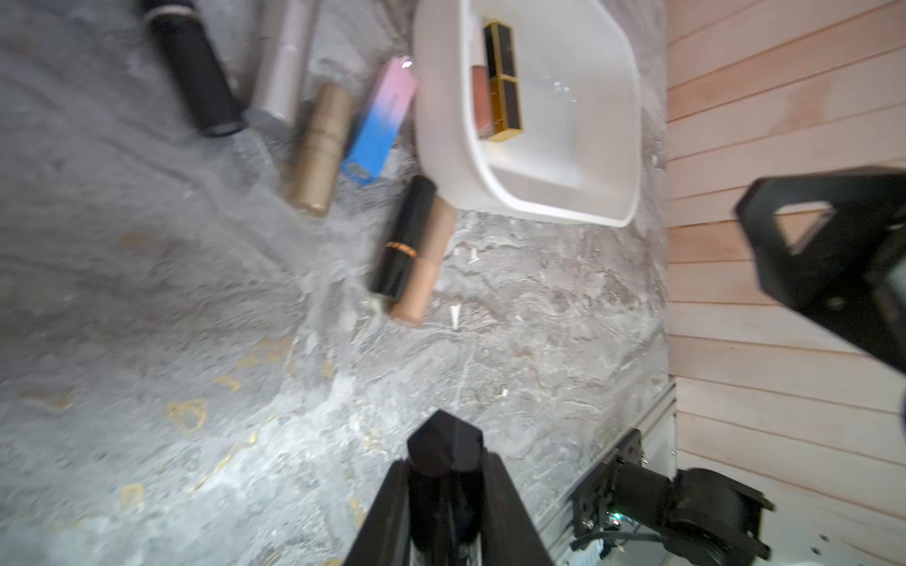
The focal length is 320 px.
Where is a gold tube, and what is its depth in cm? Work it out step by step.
Position in the image: (322, 148)
Edge pixels: (306, 210), (338, 84)
Span in the image = sqrt((338 - 306)**2 + (210 - 84)**2) = 130 px
Actual span ~ 6.4 cm
Depth = focal length * actual span / span in the image = 320 * 6.4 / 130 = 15.8 cm
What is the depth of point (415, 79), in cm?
19.4
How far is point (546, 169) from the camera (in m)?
0.314
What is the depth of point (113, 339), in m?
0.126
